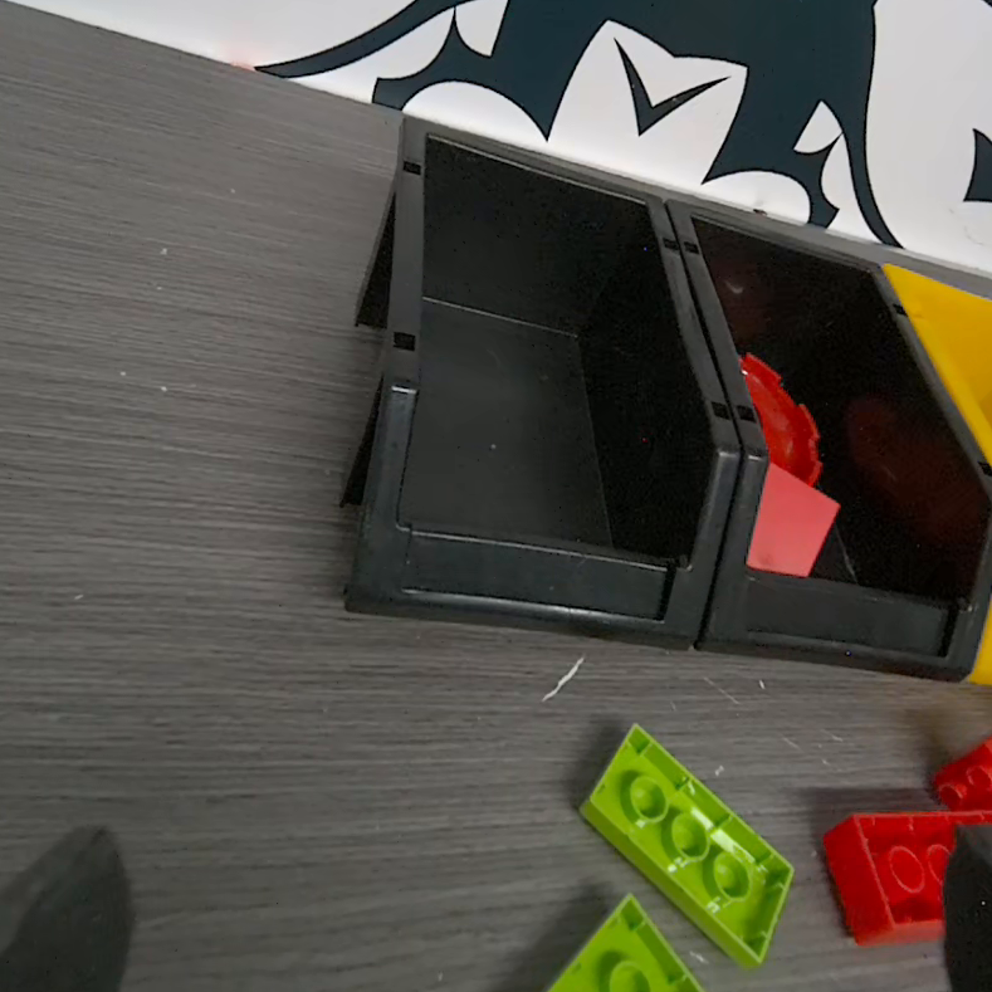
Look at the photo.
- Suppose a robot must pull the green lego seen at (658,812), not push it, so it ends up further off-centre in the image. Which side of the green lego seen at (658,812) should the gripper hold, left or right?
= right
- After spinning the image half a turn, is the green lego seen at (658,812) on the right-hand side?
= no
